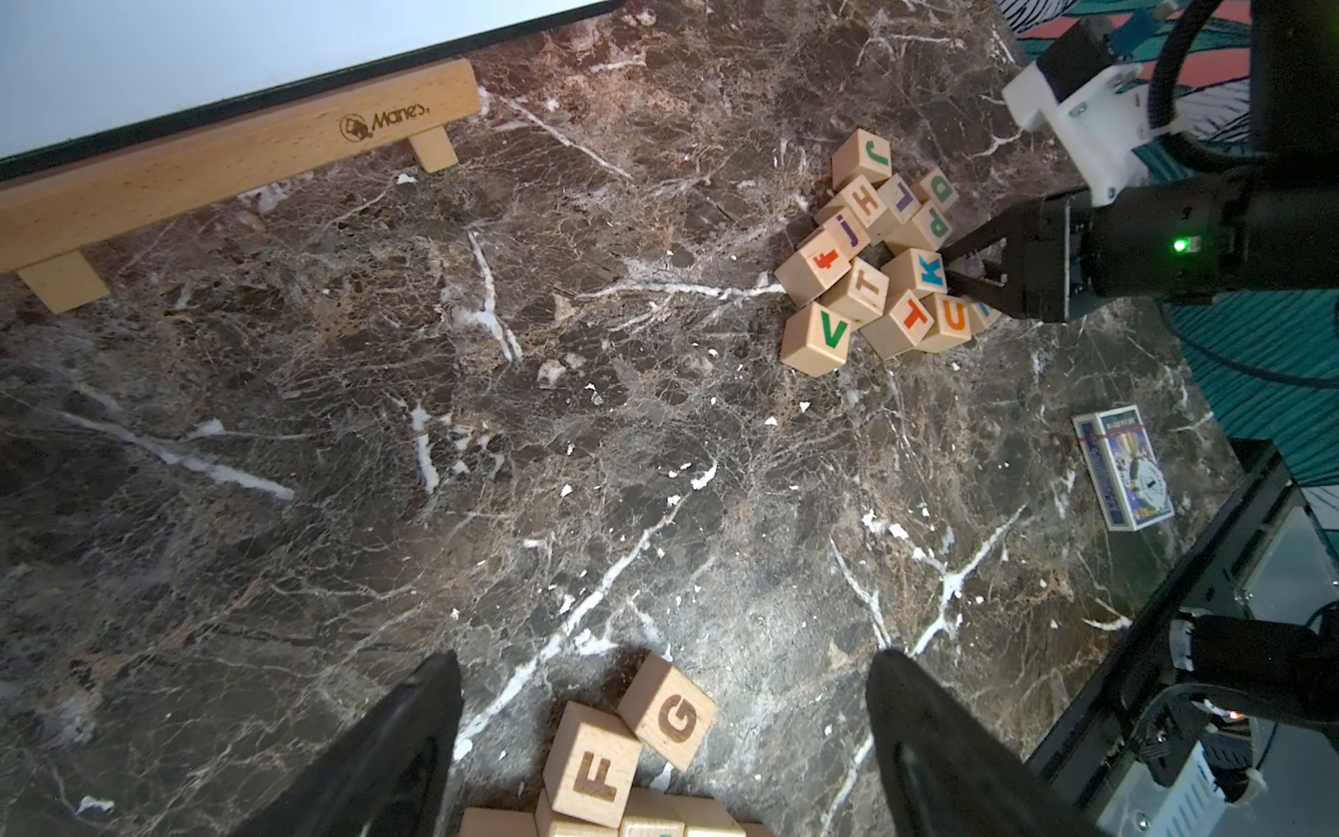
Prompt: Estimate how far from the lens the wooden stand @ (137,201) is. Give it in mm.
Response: 161 mm.

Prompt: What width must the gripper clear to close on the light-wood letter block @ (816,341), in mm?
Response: Somewhere near 41 mm.

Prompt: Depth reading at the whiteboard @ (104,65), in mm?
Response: Its depth is about 153 mm.

